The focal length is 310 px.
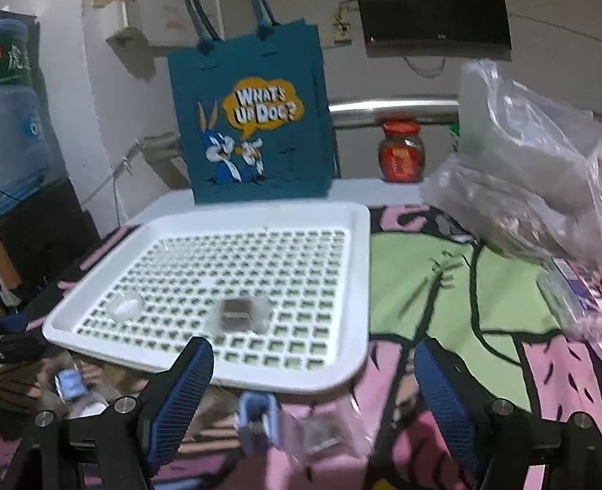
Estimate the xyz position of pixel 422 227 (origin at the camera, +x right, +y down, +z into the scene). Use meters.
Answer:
(0.148, -0.023, 0.363)

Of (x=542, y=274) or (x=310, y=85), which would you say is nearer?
(x=542, y=274)

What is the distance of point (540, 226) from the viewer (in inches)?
9.57

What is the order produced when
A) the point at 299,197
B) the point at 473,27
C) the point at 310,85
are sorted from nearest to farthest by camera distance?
the point at 310,85 → the point at 299,197 → the point at 473,27

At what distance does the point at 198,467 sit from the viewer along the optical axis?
150mm

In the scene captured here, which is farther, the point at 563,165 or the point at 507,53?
the point at 507,53

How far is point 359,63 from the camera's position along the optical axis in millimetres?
1377

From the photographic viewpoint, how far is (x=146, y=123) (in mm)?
643

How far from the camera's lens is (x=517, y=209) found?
0.27 m

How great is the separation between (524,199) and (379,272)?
0.18 meters

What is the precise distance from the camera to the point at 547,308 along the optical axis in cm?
20.6

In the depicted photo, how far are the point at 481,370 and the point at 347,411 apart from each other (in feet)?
0.32

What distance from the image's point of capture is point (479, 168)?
1.065ft

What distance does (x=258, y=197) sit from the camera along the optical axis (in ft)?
1.78

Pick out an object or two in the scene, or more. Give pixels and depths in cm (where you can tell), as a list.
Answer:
- clear-wrapped dark block [239,314]
- clear wrapped packet [325,431]
- red-lidded jar [402,151]: 48.5 cm
- small clear round cup [125,307]
- clear plastic bag [534,171]
- white slotted tray [356,262]: 26.2 cm

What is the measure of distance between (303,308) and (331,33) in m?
1.55

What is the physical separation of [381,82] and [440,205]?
129.8 cm

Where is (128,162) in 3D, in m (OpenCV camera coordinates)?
(-0.379, -0.183, 0.595)
